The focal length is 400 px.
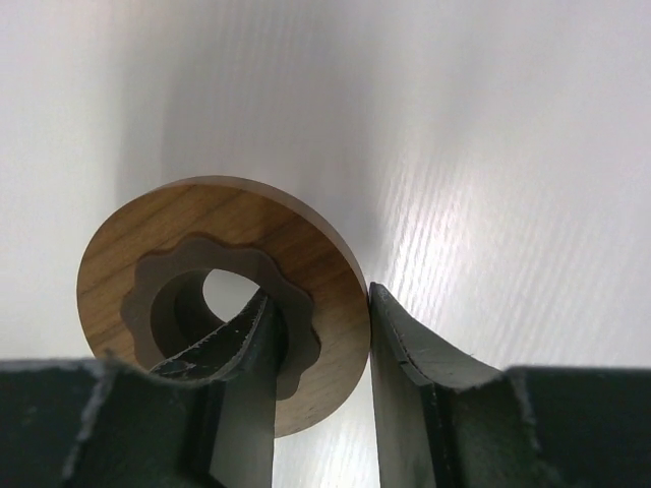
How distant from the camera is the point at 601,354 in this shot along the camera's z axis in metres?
0.182

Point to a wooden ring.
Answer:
[219,306]

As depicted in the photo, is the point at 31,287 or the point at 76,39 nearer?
the point at 76,39

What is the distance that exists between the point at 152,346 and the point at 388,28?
0.139 m

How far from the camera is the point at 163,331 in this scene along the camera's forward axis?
13.7 centimetres

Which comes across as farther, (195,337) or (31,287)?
(31,287)

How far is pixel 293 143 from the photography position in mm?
158

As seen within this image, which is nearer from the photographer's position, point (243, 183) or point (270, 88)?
point (243, 183)

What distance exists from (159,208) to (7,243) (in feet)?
0.371

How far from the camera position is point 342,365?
0.430 feet

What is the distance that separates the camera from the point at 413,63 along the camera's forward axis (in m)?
0.147

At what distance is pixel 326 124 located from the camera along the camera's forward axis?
155 millimetres

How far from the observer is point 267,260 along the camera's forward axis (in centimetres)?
12.1

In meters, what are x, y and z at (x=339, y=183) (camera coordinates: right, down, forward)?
(0.004, -0.026, 0.162)

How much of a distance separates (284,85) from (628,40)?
4.93 inches

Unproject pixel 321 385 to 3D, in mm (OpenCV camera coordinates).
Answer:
(-3, 47, 134)

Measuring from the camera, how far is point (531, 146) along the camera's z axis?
6.07 inches

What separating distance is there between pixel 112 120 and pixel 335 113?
89 mm
